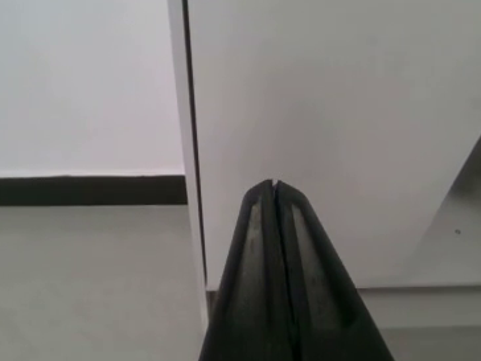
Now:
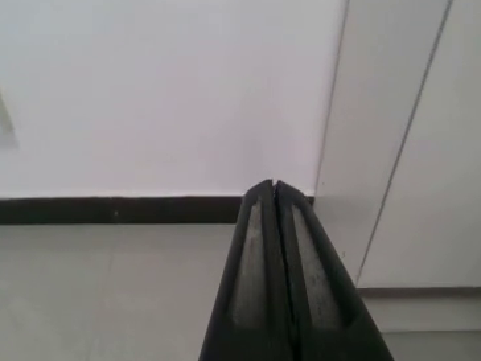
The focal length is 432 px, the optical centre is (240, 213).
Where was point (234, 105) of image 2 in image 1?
[81, 69]
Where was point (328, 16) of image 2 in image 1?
out of view
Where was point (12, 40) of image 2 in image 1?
out of view
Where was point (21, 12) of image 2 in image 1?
out of view
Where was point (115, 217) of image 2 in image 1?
out of view
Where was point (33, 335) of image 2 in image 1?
out of view
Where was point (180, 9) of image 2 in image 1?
out of view
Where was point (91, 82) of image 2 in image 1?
out of view
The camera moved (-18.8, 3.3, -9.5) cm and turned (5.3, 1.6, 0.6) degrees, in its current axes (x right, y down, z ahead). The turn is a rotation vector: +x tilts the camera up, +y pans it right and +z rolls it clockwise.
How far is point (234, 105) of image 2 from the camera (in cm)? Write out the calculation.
Same point in image 1: (81, 69)
Lens distortion: small
With the camera's turn undone = (81, 69) rotated by (-5.3, -1.6, -0.6) degrees = (70, 113)
Shift in x = 70 − 234 = -164 px
Pixels from centre = 70 − 240 = -170 px
Depth = (focal length × move right − pixels from centre × move ahead) / shift = (432 × (-18.8) − (-170) × (-9.5)) / (-164) = (-8121.6 − 1615) / (-164) = -9736.6 / (-164) = 59.4 cm
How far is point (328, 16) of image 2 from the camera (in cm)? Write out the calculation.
Same point in image 1: out of view, so can't triangulate
Estimated depth ≈ 51.8 cm
